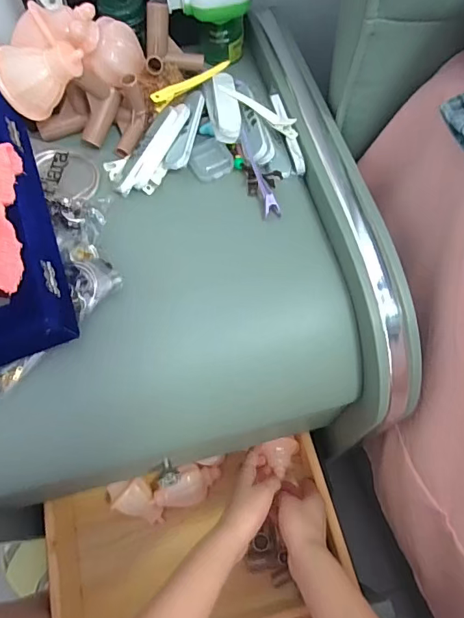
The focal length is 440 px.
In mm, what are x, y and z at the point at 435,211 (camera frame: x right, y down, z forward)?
(157, -75, 342)

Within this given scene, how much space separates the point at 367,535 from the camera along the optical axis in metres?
0.700

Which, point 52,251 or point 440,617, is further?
point 440,617

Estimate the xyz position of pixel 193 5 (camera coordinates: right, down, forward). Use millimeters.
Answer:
(-34, -269, 392)

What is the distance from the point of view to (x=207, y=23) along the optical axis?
41.0 centimetres

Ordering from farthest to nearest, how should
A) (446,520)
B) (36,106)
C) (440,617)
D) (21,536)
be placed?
(21,536) > (440,617) > (446,520) > (36,106)

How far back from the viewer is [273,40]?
1.440 ft

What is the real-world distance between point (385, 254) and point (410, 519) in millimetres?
291

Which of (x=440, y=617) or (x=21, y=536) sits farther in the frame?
(x=21, y=536)

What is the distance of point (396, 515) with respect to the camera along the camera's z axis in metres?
0.486

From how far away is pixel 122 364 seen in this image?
0.416 meters

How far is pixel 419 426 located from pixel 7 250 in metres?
0.366

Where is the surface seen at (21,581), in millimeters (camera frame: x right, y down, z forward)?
(-310, 401, 650)

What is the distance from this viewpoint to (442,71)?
33.9 centimetres

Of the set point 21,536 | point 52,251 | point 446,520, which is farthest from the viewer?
point 21,536

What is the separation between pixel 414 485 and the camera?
0.426 m

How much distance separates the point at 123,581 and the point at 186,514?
10.7cm

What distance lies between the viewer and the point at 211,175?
1.246 feet

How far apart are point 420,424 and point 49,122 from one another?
0.433 meters

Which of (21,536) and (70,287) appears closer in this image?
(70,287)

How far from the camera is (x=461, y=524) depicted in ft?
1.261

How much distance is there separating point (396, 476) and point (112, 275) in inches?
13.86

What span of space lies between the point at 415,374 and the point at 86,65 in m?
0.373
